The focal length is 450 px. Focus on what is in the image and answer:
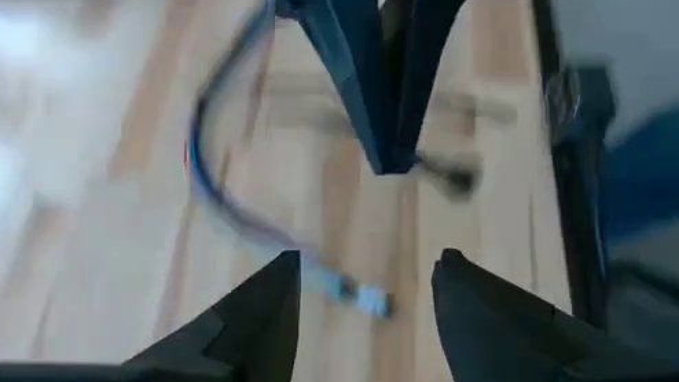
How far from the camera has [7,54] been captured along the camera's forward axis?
0.43 m

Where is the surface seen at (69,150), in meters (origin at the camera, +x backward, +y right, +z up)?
(-0.375, -0.235, 0.035)

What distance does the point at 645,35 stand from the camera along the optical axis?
0.39m

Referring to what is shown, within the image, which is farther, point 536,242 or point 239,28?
point 239,28

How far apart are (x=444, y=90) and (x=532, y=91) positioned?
7.0cm

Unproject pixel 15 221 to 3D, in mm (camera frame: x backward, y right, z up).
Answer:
(-348, -263, -25)

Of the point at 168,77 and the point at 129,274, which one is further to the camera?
the point at 168,77

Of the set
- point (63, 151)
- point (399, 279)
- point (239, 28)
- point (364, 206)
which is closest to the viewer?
point (399, 279)

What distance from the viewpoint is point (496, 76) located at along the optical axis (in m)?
0.38

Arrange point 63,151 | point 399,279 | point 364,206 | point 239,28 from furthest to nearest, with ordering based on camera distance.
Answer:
point 239,28
point 63,151
point 364,206
point 399,279

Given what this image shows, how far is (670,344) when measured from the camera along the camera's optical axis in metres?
0.28

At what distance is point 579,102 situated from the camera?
0.30 meters

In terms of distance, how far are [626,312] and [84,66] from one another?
48.9 centimetres

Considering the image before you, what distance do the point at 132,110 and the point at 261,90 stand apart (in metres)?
0.12

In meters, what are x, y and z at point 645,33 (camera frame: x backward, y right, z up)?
(-0.387, 0.261, 0.134)

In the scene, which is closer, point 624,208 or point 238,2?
point 624,208

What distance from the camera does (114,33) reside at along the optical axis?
43.2 cm

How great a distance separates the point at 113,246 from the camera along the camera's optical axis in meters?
0.33

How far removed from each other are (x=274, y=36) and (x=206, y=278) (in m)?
0.23

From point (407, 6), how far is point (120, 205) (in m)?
0.29

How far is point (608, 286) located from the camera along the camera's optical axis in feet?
0.98

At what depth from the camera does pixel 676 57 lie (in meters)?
0.37

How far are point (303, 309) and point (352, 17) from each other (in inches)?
8.44
